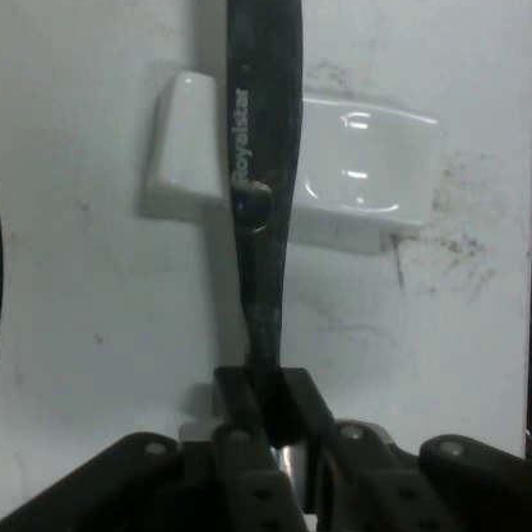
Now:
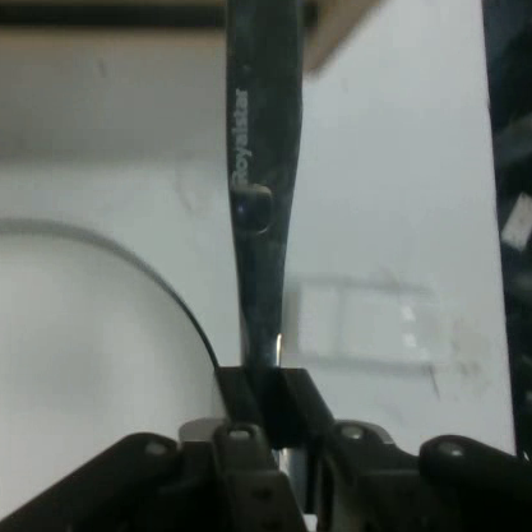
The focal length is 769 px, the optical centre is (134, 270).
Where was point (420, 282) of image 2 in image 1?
[395, 90]
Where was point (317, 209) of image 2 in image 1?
out of view
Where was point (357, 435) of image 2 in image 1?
on the gripper
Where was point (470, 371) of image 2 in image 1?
[463, 252]
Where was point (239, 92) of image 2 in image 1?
moved
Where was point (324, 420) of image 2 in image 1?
on the gripper
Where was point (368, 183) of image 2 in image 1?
out of view
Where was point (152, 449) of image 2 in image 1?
on the gripper
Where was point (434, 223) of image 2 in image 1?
out of view
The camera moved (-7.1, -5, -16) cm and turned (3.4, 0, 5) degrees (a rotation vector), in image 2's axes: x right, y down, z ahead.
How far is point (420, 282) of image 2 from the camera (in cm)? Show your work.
Same point in image 1: (395, 90)
Lens distortion: small
Without the rotation = (395, 90) rotated by (-3.4, 0, -5) degrees = (377, 116)
Shift in y = 116 − 282 = -166 px
Pixels from centre = 116 − 270 = -154 px
Depth = (focal length × move down − pixels from centre × move ahead) ÷ shift = (769 × (-5) − (-154) × (-16)) ÷ (-166) = (-3845 − 2464) ÷ (-166) = -6309 ÷ (-166) = 38.0 cm
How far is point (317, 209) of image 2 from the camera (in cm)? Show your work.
Same point in image 1: out of view, so can't triangulate
Estimated depth ≈ 38.1 cm
